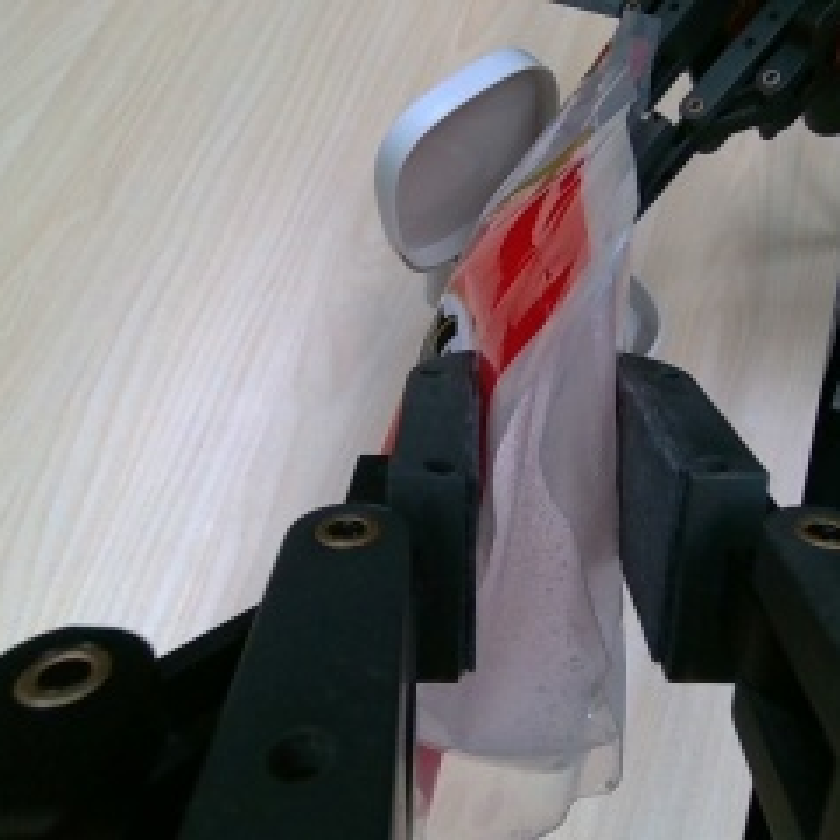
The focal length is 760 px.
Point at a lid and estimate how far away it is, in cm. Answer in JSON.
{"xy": [463, 131], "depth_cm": 25.4}
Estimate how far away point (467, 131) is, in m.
0.256
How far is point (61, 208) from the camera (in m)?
0.429
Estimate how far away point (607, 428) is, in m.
0.105
